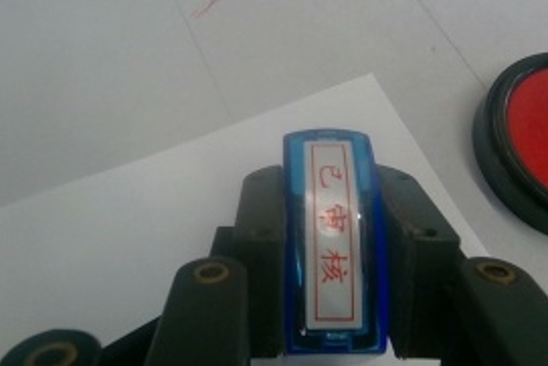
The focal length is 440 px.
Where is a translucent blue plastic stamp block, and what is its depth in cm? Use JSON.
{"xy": [336, 296], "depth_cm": 8.0}
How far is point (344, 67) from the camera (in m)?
0.166
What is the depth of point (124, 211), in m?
0.142
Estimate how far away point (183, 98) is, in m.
0.159
